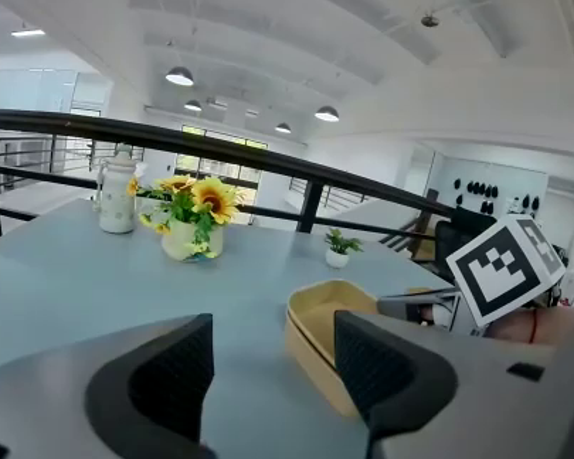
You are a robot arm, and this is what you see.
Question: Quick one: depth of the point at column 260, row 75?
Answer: Roughly 443.4 cm

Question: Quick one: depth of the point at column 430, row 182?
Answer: Roughly 452.6 cm

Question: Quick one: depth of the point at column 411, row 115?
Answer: Roughly 351.1 cm

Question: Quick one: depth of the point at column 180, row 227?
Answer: Roughly 35.1 cm

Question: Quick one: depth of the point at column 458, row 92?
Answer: Roughly 262.7 cm

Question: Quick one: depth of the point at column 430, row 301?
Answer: Roughly 19.0 cm

